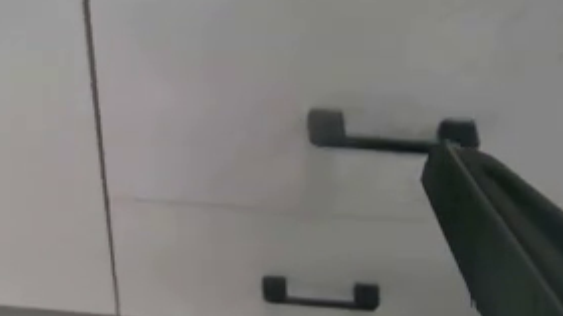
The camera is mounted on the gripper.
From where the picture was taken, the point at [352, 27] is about 38.2 centimeters away.
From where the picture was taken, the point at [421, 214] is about 52.2 centimeters away.
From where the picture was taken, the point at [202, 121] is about 43.3 centimeters away.
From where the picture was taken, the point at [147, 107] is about 42.0 centimeters away.
